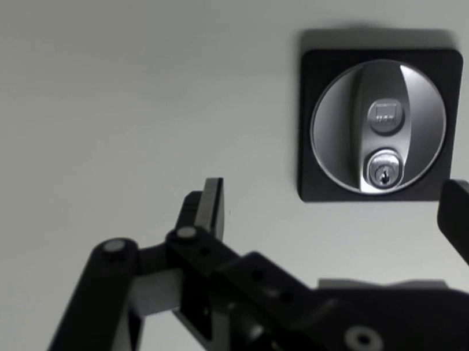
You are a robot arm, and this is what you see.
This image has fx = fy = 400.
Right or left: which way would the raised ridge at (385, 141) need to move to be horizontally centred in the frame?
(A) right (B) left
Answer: (B) left
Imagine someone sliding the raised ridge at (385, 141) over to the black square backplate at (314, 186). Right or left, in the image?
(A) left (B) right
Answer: (A) left
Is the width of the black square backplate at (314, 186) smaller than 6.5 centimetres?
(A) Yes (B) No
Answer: (B) No
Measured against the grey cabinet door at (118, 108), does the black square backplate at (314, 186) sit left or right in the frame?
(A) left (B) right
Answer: (B) right
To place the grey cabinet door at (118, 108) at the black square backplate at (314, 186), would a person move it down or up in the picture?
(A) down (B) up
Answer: (A) down
